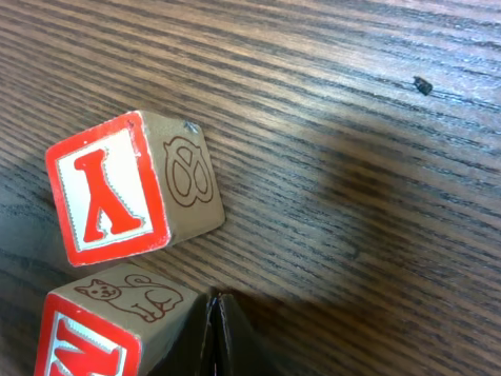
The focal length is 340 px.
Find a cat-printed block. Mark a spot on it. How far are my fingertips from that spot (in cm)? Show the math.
Where the fingertips would meet: pixel (212, 313), depth ≈ 9.5 cm
Cat-printed block: pixel (131, 173), depth ≈ 7.3 cm
Ahead = object depth − fingertip depth = 7.3 − 9.5 = -2.2 cm
Right of the fingertips ≈ -1.7 cm
Down from the fingertips ≈ -3.8 cm
Total distance = √(ahead² + right² + down²) = √((-2.2)² + (-1.7)² + (-3.8)²) = 4.7 cm
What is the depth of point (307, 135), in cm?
8.7
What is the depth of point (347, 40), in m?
0.08
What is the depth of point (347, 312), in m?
0.09
